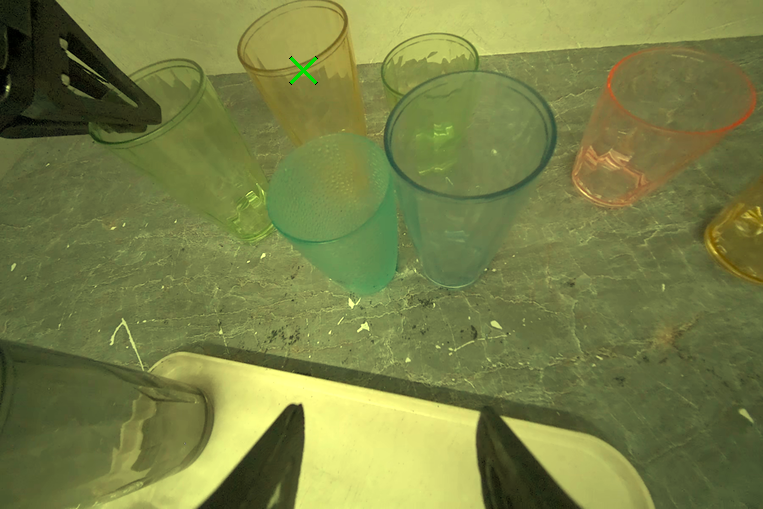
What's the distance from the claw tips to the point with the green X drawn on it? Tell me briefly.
199 millimetres, roughly.

